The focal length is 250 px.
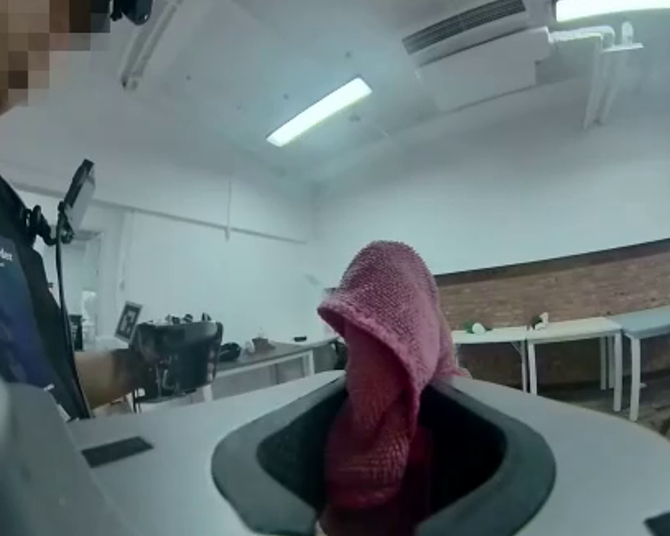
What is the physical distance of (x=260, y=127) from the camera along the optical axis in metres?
3.015

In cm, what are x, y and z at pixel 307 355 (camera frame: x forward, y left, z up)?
(288.1, 34.4, -103.0)

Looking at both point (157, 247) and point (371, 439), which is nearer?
point (371, 439)

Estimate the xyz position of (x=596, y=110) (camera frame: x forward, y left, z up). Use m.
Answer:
(1.340, -2.543, 1.592)

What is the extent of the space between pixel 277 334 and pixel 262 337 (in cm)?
37.8

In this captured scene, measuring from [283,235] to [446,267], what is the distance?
2.329 metres

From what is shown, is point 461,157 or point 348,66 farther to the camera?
point 461,157

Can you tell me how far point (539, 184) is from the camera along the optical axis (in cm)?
201.5

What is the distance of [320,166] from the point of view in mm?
3616

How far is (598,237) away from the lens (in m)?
1.605

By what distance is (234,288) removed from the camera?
306.8cm

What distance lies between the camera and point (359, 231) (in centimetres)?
359.4

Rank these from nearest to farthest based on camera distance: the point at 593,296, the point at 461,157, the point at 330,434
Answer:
the point at 330,434
the point at 593,296
the point at 461,157

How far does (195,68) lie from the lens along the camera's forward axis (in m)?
2.069

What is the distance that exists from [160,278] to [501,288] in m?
3.714

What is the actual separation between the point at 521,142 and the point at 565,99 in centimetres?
74.7

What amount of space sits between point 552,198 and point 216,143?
4071mm

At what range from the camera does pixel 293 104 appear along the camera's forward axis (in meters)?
2.627

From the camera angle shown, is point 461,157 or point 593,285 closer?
point 593,285

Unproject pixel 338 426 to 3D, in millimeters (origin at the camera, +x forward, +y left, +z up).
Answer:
(91, 1, -64)

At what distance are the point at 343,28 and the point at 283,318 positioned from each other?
3.439 meters

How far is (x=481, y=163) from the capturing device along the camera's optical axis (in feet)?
8.027

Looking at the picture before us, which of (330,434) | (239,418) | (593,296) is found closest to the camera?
(239,418)
